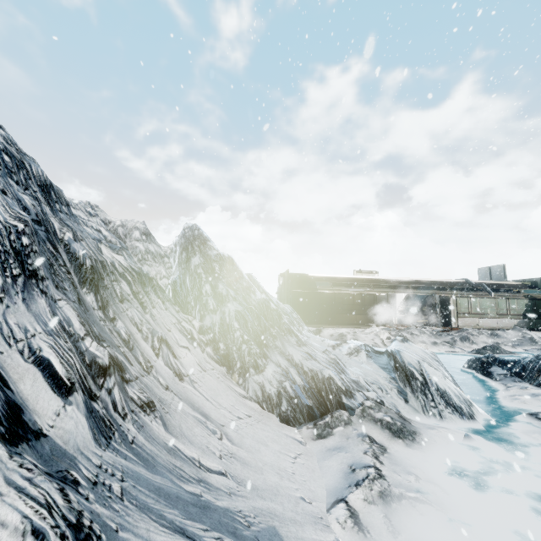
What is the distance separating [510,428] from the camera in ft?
19.3

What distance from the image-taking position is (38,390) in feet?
6.29

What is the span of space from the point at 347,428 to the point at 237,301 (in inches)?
163

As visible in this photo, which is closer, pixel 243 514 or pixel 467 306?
pixel 243 514

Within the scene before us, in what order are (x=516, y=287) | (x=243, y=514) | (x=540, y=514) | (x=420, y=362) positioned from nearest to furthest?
(x=243, y=514) < (x=540, y=514) < (x=420, y=362) < (x=516, y=287)

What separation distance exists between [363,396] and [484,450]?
2191 millimetres

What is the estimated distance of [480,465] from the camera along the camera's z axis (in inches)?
177

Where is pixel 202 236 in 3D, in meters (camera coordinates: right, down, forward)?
(-2.40, -1.21, 9.53)

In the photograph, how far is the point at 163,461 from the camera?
2.62 m

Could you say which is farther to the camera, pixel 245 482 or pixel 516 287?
pixel 516 287

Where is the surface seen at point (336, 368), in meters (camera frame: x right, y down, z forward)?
(1.65, 2.45, 6.73)

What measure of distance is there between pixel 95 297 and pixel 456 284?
3035 cm

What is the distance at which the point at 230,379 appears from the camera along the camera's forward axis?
6012 mm

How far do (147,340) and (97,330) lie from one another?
1.39 m

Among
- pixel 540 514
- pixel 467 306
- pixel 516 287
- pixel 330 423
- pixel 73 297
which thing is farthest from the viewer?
pixel 516 287

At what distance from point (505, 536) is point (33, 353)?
528 cm

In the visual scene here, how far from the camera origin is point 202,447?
10.9 ft

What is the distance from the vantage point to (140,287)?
19.0 feet

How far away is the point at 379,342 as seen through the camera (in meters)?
15.9

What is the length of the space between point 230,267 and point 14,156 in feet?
18.1

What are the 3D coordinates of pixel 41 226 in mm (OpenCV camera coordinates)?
(-2921, -567, 3455)

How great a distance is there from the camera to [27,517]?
44.7 inches

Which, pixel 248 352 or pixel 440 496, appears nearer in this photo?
pixel 440 496
